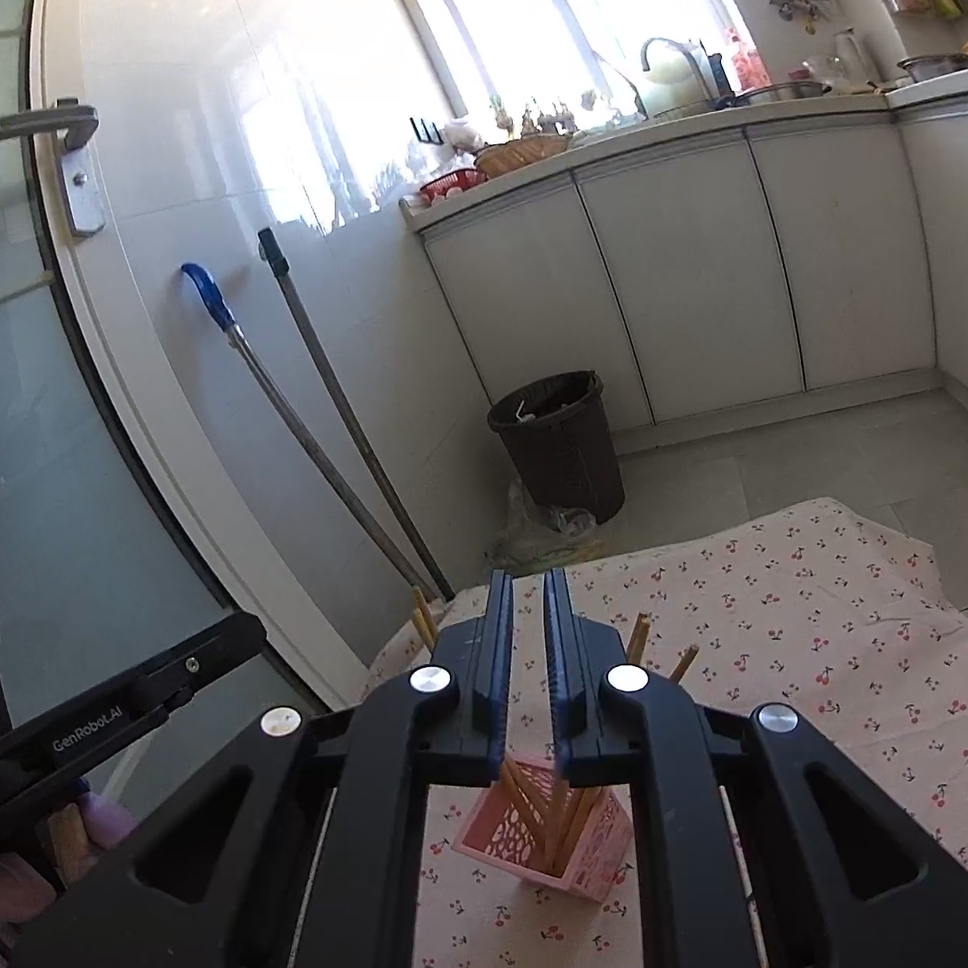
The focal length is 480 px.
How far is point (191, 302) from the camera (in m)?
0.49
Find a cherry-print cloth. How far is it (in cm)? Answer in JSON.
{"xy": [817, 608], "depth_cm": 36.9}
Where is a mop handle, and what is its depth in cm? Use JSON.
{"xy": [199, 276], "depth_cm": 47.9}
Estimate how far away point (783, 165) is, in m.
0.79
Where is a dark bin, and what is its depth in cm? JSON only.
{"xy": [560, 449], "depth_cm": 97.3}
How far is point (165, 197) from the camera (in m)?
0.44
